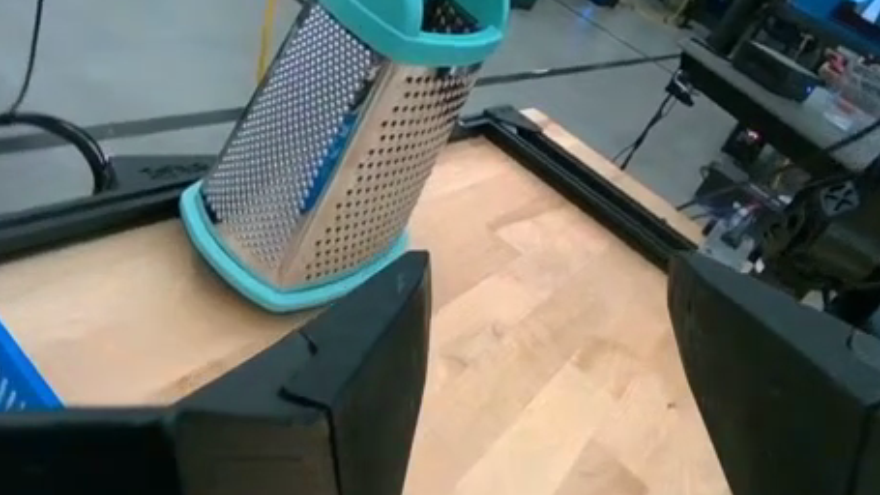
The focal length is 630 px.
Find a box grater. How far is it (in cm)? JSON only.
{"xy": [302, 202], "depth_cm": 35.6}
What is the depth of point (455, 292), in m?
0.493
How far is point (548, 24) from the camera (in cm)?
511.9
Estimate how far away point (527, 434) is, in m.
0.407
